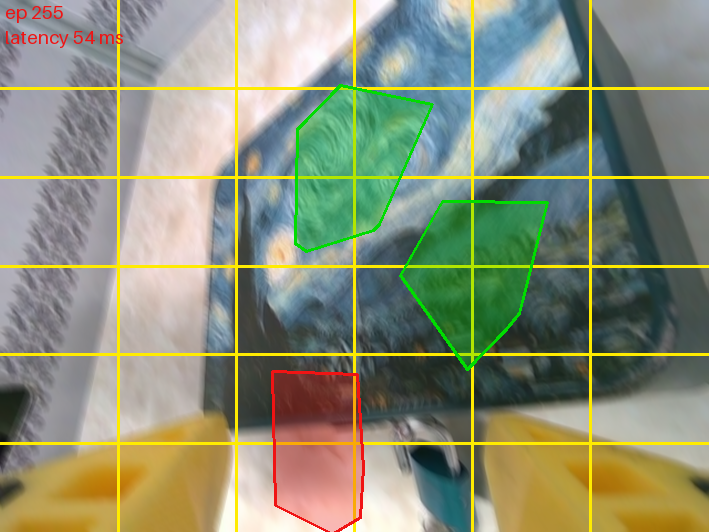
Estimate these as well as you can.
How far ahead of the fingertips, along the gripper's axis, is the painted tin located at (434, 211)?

0.039 meters

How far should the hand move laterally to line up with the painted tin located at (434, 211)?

0.020 meters to the right

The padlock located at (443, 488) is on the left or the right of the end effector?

right

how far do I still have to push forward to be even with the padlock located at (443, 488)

0.034 meters

